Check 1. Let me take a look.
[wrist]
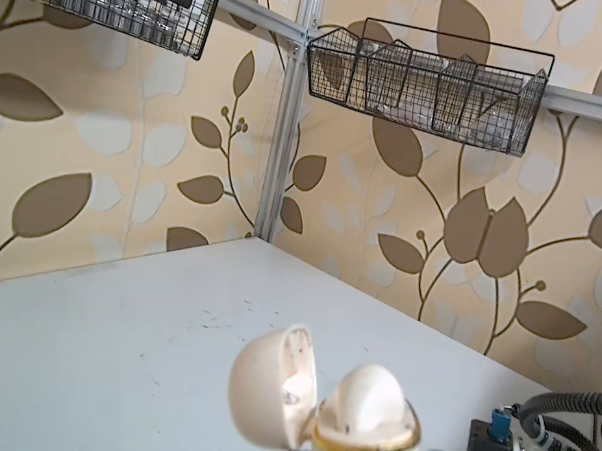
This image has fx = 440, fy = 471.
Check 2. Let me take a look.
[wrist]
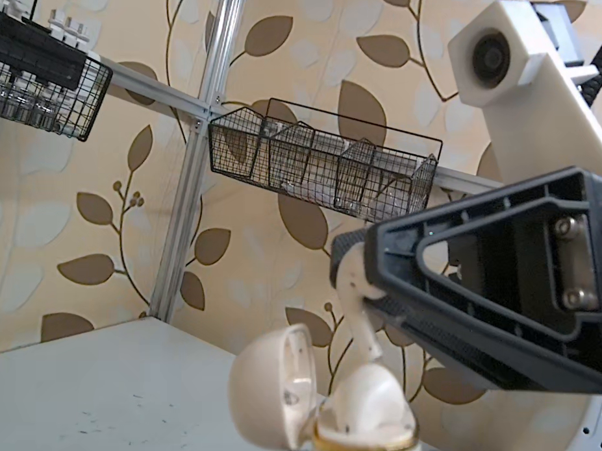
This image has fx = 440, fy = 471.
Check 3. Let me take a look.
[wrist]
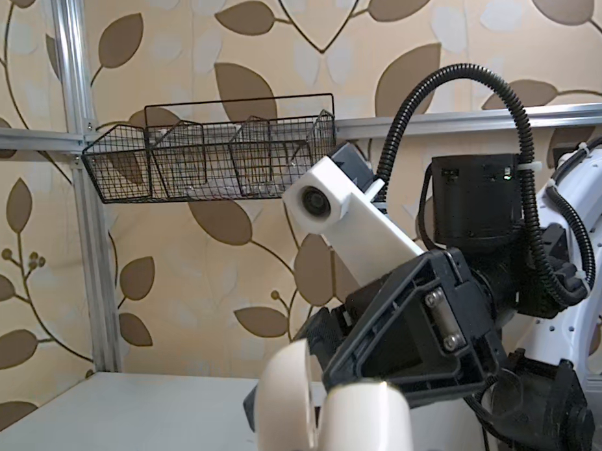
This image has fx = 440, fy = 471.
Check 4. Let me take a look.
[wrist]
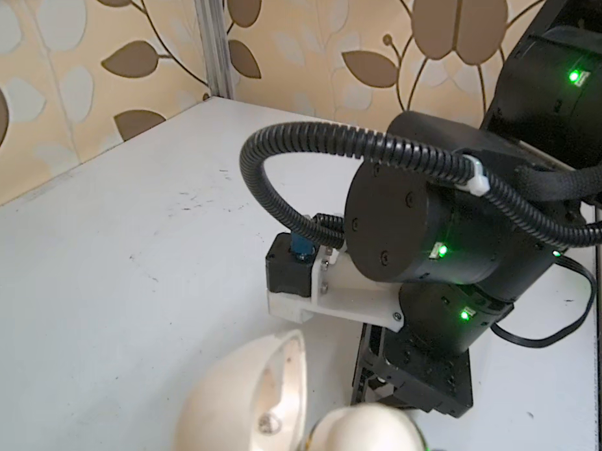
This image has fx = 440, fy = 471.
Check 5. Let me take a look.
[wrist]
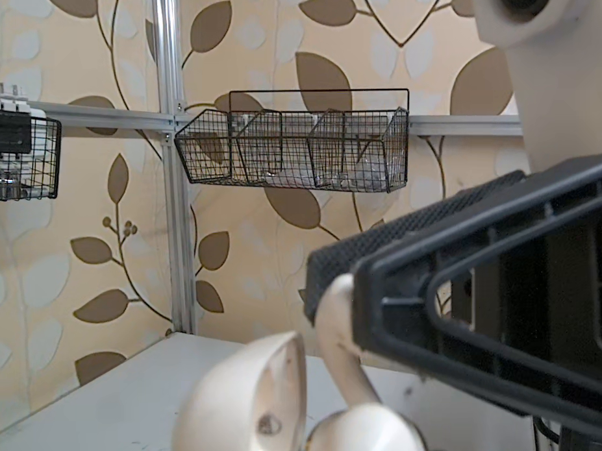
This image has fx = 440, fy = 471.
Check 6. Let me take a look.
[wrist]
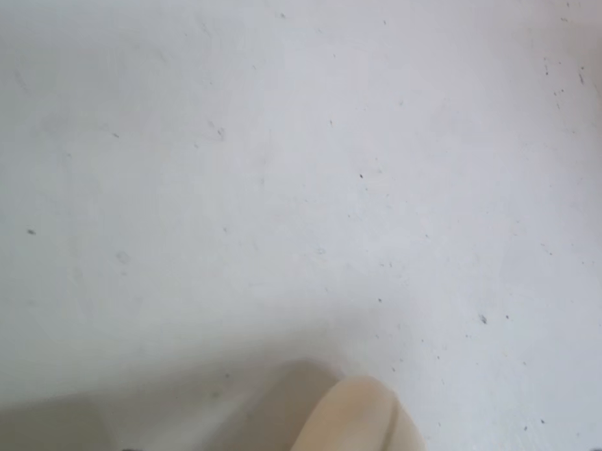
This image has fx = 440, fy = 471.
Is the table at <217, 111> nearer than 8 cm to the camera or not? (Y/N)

N

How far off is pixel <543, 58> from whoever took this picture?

28.8 cm

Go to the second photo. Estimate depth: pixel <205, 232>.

97.2 cm

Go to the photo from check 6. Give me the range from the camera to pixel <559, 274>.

21.1 cm

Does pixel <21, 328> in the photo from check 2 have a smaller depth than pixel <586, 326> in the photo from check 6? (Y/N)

N

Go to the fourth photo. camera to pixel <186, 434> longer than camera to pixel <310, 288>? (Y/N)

N

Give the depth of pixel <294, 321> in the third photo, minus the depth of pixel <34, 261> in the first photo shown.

16.0 cm

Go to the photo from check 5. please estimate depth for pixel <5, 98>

51.7 cm

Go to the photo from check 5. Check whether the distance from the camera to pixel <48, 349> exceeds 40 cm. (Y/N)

Y

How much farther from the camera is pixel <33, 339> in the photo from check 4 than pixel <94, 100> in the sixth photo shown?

28.4 cm

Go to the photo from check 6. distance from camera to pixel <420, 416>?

15.2 cm

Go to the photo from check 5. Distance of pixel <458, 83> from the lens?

69.5 cm

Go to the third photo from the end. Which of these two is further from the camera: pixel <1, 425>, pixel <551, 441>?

Pixel <1, 425>

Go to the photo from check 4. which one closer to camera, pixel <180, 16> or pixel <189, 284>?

Pixel <189, 284>

